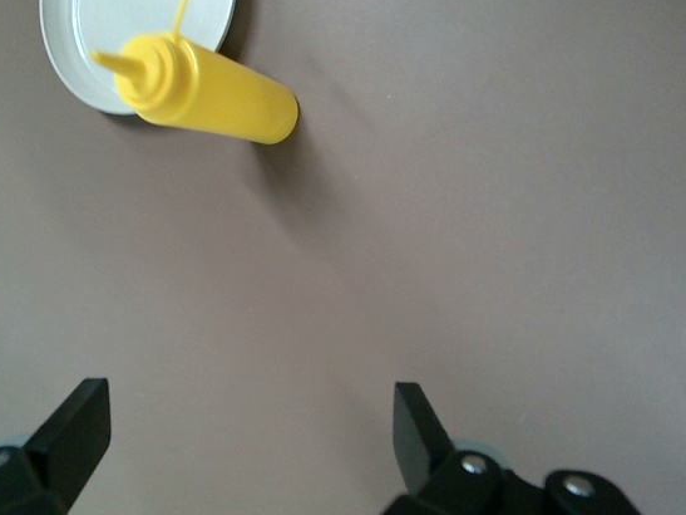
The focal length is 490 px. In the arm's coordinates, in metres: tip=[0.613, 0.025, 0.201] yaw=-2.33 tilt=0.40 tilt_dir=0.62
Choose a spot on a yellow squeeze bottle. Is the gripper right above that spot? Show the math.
Yellow squeeze bottle: at (179, 84)
Spot straight below the gripper: (373, 288)
Gap right in the image ~ -0.065 m
Gap up in the image ~ 0.120 m
Image right, in the arm's axes = (cos(yaw), sin(yaw)) = (cos(-2.33), sin(-2.33)) = (-0.688, -0.725)
Image up, in the arm's axes = (-sin(yaw), cos(yaw)) = (0.725, -0.688)
Move = gap right * image right + gap up * image up = -0.065 * (-0.688, -0.725) + 0.120 * (0.725, -0.688) = (0.132, -0.035) m
New position = tip + move = (0.613, 0.025) + (0.132, -0.035) = (0.745, -0.010) m
Length of the move = sqrt(0.132**2 + (-0.035)**2) = 0.137 m
Lined up (within 0.02 m)? 0.137 >= 0.02, so no
